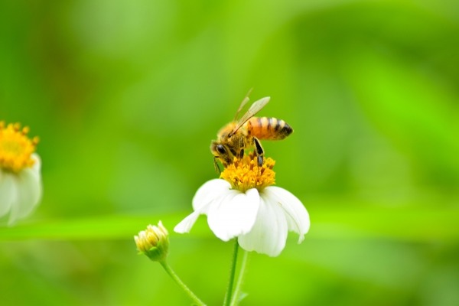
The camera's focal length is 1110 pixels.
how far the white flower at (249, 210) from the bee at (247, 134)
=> 2.9 cm.
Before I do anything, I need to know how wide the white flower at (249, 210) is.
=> 1.6 cm.
